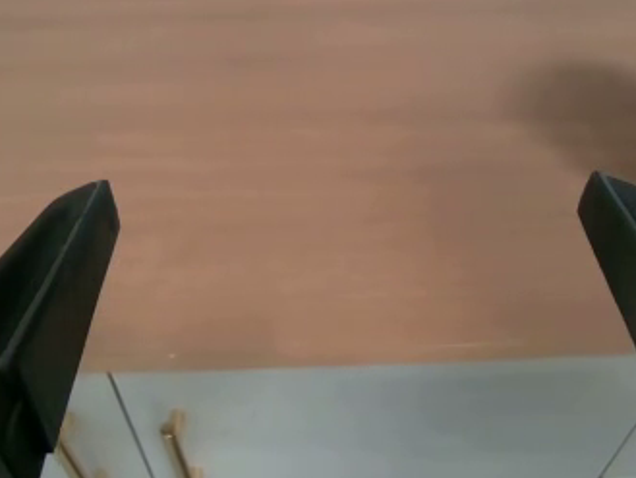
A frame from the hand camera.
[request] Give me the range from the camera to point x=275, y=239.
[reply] Looks like 45.1 cm.
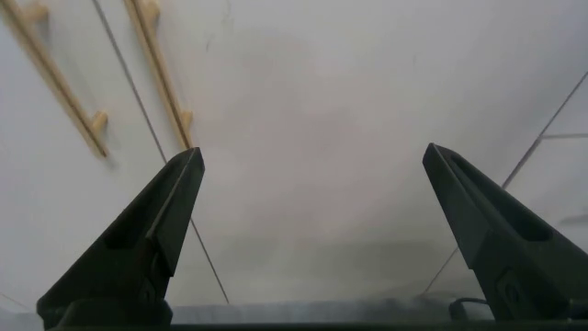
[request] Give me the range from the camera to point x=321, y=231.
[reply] Looks like 42.0 cm.
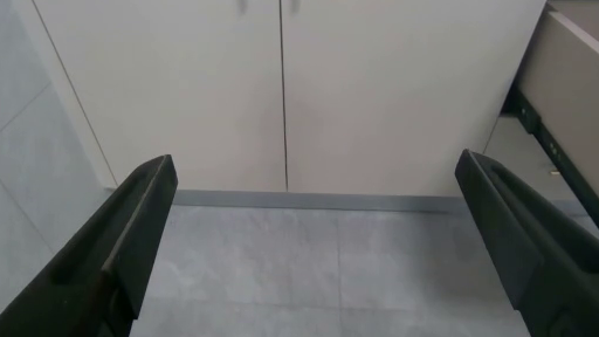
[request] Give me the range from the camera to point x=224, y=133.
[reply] Looks like 79.3 cm.
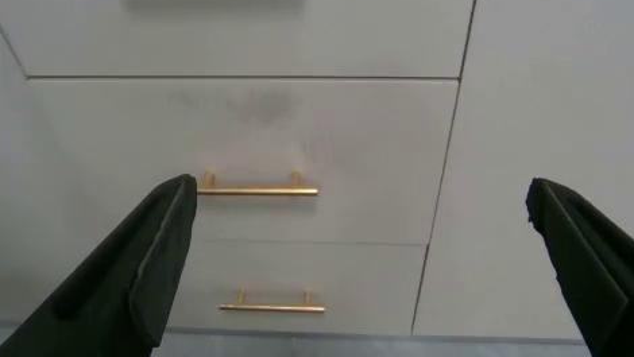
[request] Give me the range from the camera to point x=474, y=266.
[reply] Looks like 62.0 cm.
